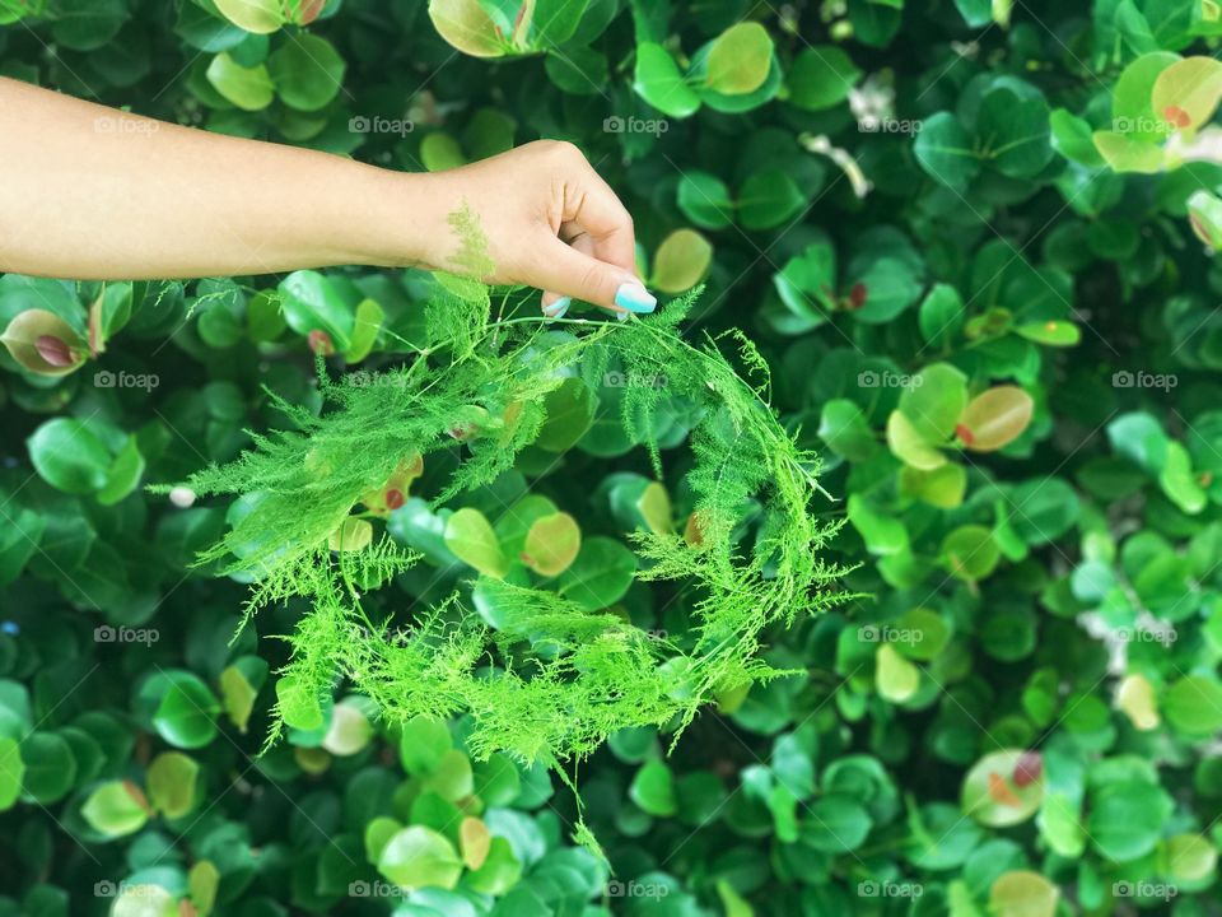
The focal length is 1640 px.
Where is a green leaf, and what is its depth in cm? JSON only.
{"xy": [1015, 133], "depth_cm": 104.9}
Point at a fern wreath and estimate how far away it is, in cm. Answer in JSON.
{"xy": [539, 624], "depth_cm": 91.4}
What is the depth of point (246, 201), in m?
0.888
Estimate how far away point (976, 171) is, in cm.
106.7
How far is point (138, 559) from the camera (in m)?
1.073
